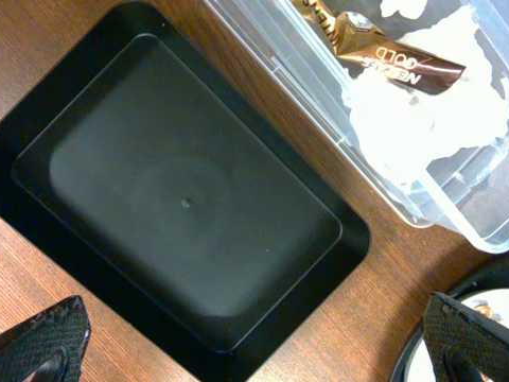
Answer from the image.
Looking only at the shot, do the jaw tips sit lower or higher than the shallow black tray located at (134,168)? The jaw tips are lower in the shot.
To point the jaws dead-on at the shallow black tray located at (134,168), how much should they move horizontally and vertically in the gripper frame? The gripper should go 10.5 centimeters to the left and 3.8 centimeters down.
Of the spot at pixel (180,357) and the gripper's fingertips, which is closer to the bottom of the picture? The spot at pixel (180,357) is closer to the bottom edge than the gripper's fingertips.
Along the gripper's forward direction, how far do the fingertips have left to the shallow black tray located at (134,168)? Something like 19.9 centimeters.
